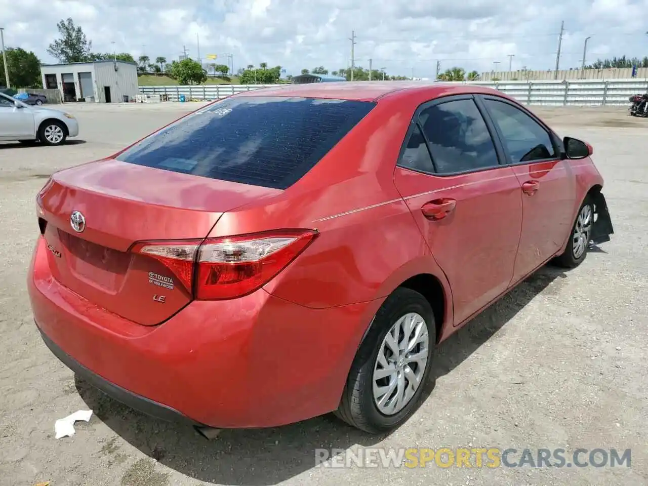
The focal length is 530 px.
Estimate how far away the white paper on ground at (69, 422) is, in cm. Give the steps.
Endpoints: (54, 431), (92, 414)
Real size ≈ 21.2 cm
Size in the image = √((92 - 54)² + (431 - 414)²) = 42 px
Distance from the camera = focal length · real size / size in the image = 530 · 21.2 / 42 = 267.5 cm
